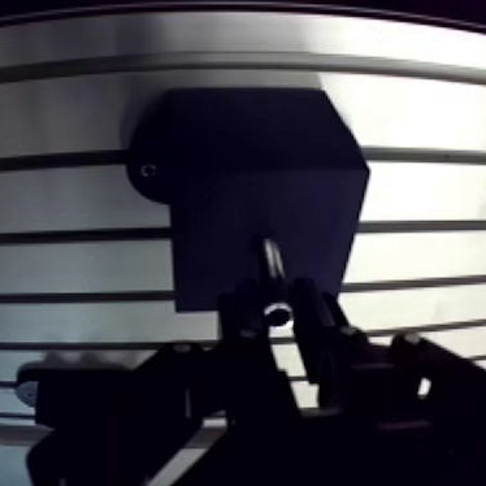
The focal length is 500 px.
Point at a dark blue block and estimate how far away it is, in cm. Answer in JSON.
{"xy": [256, 156], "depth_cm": 17.9}
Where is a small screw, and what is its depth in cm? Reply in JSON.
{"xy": [147, 169], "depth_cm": 24.1}
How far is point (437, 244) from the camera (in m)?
0.293
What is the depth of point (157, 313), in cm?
32.5
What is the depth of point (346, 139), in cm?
18.8
